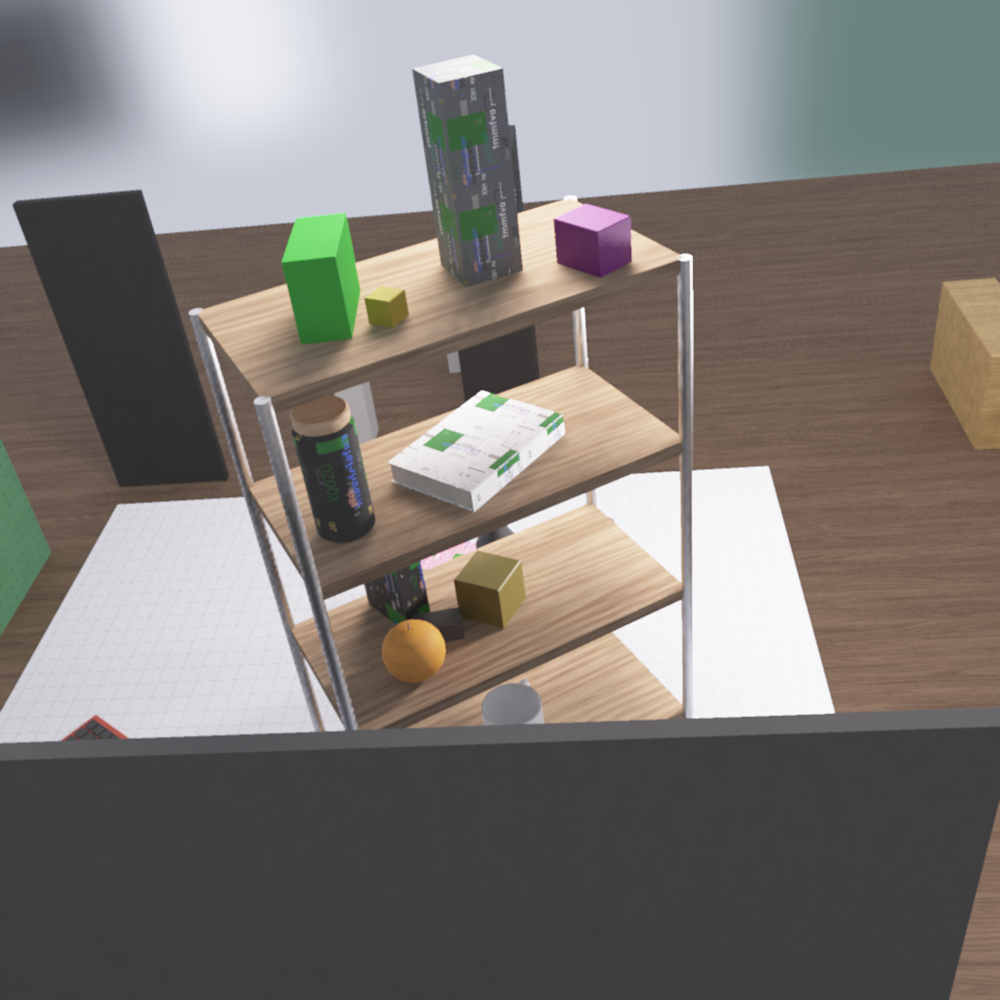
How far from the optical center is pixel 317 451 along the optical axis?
108.8 centimetres

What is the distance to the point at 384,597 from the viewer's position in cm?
137.4

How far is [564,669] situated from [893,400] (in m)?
2.677

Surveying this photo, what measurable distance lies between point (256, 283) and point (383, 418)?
158.9 cm

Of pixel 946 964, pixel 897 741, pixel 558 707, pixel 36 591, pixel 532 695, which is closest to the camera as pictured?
pixel 897 741

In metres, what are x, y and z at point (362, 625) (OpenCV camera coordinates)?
(-0.177, 0.162, 1.395)

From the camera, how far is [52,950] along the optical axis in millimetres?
1095

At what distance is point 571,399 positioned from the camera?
1.357 metres

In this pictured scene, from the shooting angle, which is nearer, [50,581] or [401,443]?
[401,443]

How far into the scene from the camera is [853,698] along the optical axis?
275.9 centimetres

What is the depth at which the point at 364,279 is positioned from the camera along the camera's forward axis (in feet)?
3.826

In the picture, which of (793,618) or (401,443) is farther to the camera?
(793,618)

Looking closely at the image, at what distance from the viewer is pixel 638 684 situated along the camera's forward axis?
1.568 metres

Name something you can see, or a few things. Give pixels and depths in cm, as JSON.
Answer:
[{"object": "jar", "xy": [333, 469], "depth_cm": 110.2}, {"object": "block", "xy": [490, 588], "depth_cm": 132.9}]

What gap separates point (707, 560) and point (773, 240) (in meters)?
3.659

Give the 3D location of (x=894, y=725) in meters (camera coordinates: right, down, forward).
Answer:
(0.311, 0.178, 0.852)

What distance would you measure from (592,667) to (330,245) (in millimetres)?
816

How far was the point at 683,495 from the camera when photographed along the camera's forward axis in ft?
4.248
